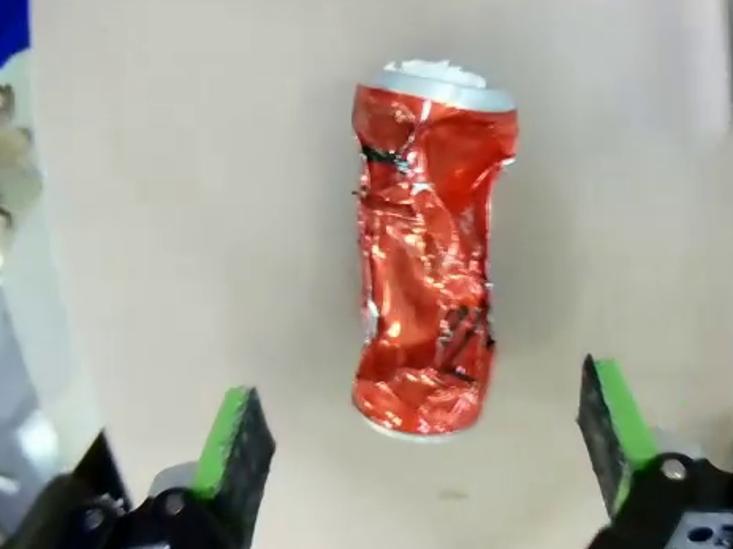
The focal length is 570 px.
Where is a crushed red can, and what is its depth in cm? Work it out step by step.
Pixel: (432, 265)
Endpoints: (435, 64), (435, 435)
Size in pixels = 435 − 64 = 371 px
Real size ≈ 12.5 cm
Distance = focal length × real size ÷ size in pixels = 570 × 12.5 ÷ 371 = 19.2 cm
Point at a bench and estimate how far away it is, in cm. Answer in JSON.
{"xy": [167, 247], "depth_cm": 24.0}
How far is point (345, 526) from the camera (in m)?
0.275
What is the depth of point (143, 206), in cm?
23.6
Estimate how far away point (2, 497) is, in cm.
167.1
